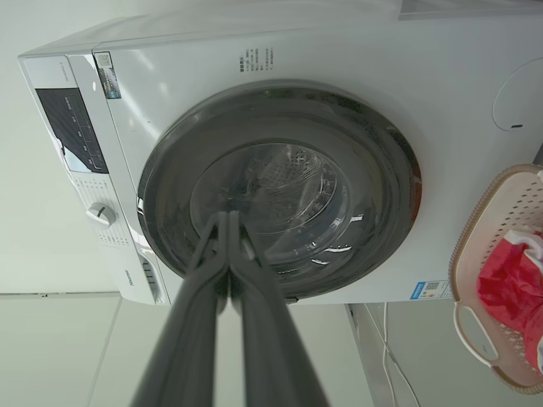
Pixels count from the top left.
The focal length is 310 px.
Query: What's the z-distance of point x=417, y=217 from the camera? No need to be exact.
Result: Depth: 63 centimeters.
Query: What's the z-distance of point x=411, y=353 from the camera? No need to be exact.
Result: Depth: 115 centimeters.
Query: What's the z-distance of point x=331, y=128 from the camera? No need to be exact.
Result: Depth: 46 centimeters.
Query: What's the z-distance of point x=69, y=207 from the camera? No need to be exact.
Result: Depth: 120 centimeters.
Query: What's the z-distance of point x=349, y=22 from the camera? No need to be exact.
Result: Depth: 42 centimeters.
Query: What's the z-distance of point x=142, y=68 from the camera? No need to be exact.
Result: Depth: 41 centimeters.
